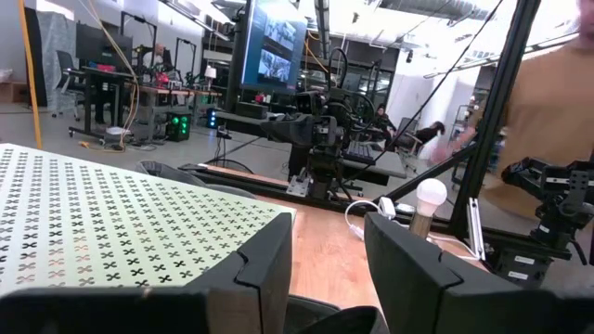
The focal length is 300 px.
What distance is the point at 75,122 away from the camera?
15.985ft

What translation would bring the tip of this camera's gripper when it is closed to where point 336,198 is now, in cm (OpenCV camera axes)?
(8.7, 5.4, 68.0)

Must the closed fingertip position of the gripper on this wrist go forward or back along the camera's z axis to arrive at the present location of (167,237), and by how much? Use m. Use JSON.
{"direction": "forward", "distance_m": 0.102}

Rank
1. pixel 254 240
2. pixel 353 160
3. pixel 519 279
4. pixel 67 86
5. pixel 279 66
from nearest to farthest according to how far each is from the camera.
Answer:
pixel 254 240, pixel 519 279, pixel 353 160, pixel 279 66, pixel 67 86

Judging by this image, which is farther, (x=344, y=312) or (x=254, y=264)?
(x=344, y=312)

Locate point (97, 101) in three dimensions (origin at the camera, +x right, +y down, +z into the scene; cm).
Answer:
(-294.2, -100.3, 434.5)

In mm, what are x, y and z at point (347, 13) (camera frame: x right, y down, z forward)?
(844, -2749, 5237)

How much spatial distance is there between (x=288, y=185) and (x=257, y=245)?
2.627 ft

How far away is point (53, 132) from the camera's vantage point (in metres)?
4.119

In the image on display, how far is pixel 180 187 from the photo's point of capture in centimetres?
30.3

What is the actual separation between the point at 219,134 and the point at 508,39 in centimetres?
105.8

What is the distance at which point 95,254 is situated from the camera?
0.583ft

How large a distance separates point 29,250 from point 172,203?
10.6cm

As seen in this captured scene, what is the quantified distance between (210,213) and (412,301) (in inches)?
8.60

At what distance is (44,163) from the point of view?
29.4 cm

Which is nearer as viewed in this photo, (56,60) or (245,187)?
(245,187)

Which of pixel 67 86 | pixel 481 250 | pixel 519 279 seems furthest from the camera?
pixel 67 86

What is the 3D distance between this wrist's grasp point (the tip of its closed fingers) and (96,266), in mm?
142

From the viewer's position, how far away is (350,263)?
519mm

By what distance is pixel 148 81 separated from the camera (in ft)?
15.473

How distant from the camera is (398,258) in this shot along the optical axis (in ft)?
0.254

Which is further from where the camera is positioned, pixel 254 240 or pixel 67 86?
pixel 67 86

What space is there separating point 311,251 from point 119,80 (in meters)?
4.708

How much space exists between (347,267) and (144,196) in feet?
1.160

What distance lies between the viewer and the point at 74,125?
463.3cm

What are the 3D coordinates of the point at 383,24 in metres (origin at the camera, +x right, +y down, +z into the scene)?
(1.487, -2.570, 5.269)

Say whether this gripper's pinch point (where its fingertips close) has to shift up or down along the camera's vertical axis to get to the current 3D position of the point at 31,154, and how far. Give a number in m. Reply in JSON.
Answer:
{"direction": "up", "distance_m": 0.035}
